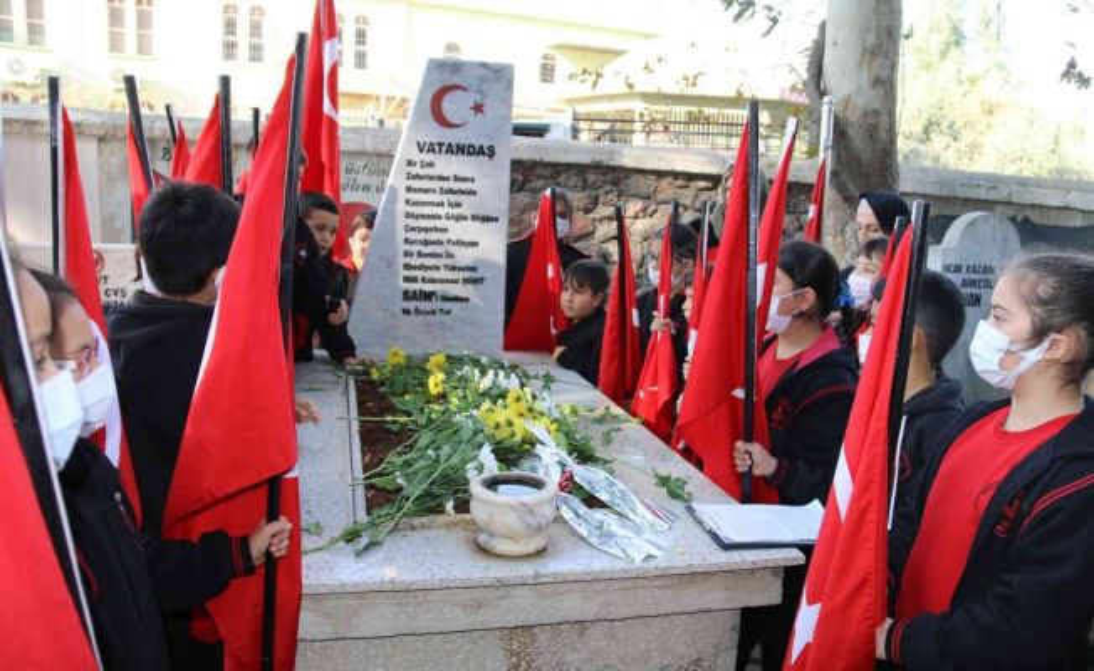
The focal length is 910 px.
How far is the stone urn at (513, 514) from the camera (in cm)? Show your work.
Edges: (469, 510), (557, 510)
Physical span ≈ 21.0 cm
Span in the image = 557 − 469 = 88 px
Distance from the camera = focal length × physical span / span in the image = 910 × 21.0 / 88 = 217.2 cm
